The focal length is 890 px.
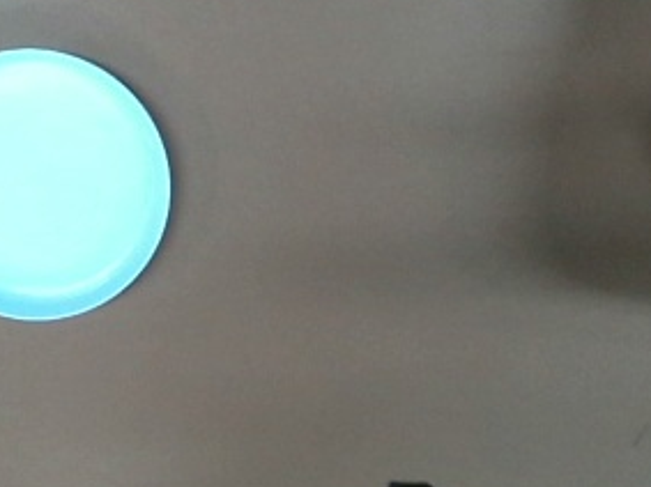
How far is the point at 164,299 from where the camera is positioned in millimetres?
626

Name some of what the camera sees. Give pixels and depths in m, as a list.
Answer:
- blue plate (33, 187): 0.590 m

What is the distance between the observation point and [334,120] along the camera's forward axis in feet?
2.013

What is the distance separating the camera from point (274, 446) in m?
0.664

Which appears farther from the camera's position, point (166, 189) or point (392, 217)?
point (392, 217)

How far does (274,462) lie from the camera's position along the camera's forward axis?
2.188ft

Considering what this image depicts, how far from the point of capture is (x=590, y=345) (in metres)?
0.679

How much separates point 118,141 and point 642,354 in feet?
1.324

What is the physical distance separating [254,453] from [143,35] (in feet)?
1.024

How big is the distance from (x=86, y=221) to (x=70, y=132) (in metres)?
0.063

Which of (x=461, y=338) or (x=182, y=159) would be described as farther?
(x=461, y=338)

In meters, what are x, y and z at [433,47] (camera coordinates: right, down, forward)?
(0.071, -0.133, 0.612)

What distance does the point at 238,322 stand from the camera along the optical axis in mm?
638

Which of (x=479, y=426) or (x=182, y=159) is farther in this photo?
(x=479, y=426)

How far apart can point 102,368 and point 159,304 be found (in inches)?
2.52

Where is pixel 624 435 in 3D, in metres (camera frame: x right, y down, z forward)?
(0.213, 0.139, 0.699)

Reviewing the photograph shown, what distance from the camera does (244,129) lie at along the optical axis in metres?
0.606

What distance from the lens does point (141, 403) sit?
2.106 feet
